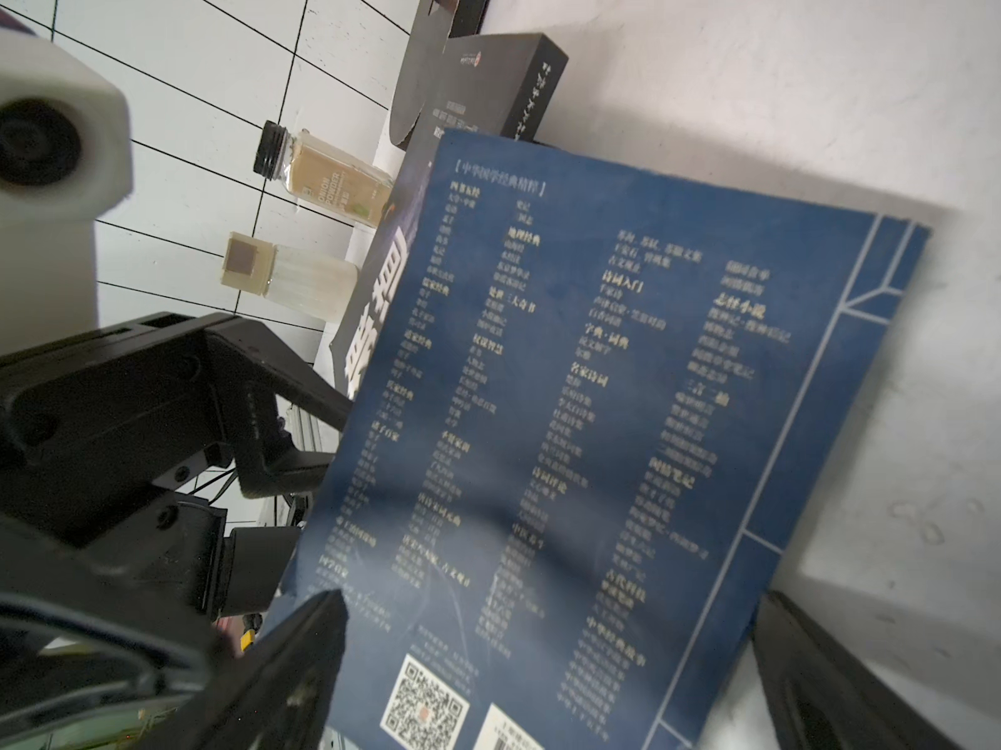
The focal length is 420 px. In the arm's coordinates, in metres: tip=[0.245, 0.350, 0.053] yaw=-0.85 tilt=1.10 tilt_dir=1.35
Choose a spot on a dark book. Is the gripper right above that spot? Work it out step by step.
Dark book: at (500, 71)
Where the gripper would land: (599, 607)
Error right in the image ≈ -0.025 m
Error up in the image ≈ 0.179 m
Image right, in the arm's axes = (cos(yaw), sin(yaw)) = (cos(-0.85), sin(-0.85)) = (0.660, -0.751)
Image up, in the arm's axes = (-sin(yaw), cos(yaw)) = (0.751, 0.660)
Move = error right * image right + error up * image up = -0.025 * (0.660, -0.751) + 0.179 * (0.751, 0.660) = (0.118, 0.137) m
Goal = tip + move = (0.245, 0.350) + (0.118, 0.137) = (0.363, 0.487) m
Length of the move = sqrt(0.118^2 + 0.137^2) = 0.181 m
Lined up (within 0.02 m)? 0.181 >= 0.02, so no
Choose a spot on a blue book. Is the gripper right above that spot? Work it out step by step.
Blue book: at (634, 332)
Where the gripper would land: (599, 607)
Error right in the image ≈ 0.020 m
Error up in the image ≈ 0.061 m
Image right, in the arm's axes = (cos(yaw), sin(yaw)) = (cos(-0.85), sin(-0.85)) = (0.660, -0.751)
Image up, in the arm's axes = (-sin(yaw), cos(yaw)) = (0.751, 0.660)
Move = error right * image right + error up * image up = 0.020 * (0.660, -0.751) + 0.061 * (0.751, 0.660) = (0.059, 0.025) m
Goal = tip + move = (0.245, 0.350) + (0.059, 0.025) = (0.304, 0.375) m
Length of the move = sqrt(0.059^2 + 0.025^2) = 0.064 m
Lined up (within 0.02 m)? 0.064 >= 0.02, so no
